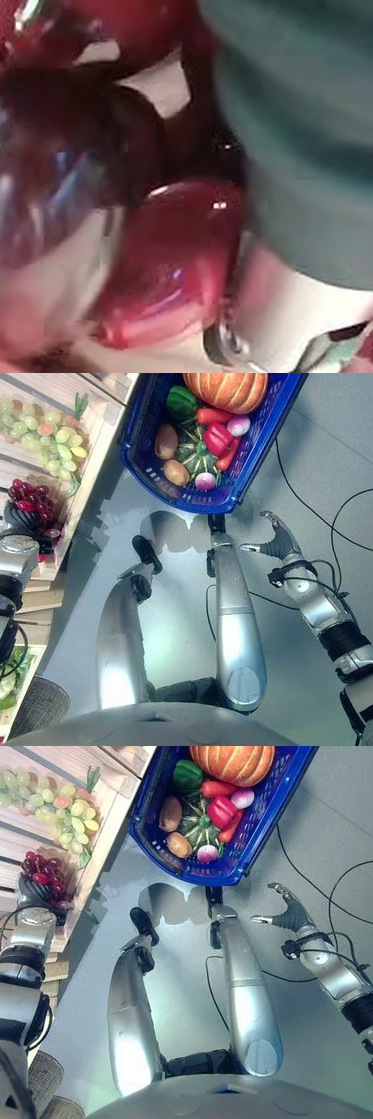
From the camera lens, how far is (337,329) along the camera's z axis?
2.83 inches

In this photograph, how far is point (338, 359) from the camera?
0.07 meters

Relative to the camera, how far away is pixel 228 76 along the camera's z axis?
0.06 metres

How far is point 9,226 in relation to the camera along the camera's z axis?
0.251 ft

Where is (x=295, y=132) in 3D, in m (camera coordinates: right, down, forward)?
(0.011, -0.006, 0.063)

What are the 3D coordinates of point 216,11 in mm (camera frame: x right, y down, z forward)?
(3, -18, 60)

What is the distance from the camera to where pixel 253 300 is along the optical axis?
7.3 cm

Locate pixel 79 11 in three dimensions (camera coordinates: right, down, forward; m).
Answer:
(-0.016, -0.025, 0.080)

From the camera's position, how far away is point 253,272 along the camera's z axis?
0.07m

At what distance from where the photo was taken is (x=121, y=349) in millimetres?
90

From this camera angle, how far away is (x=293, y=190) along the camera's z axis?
63 millimetres

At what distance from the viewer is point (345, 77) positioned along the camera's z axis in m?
0.06
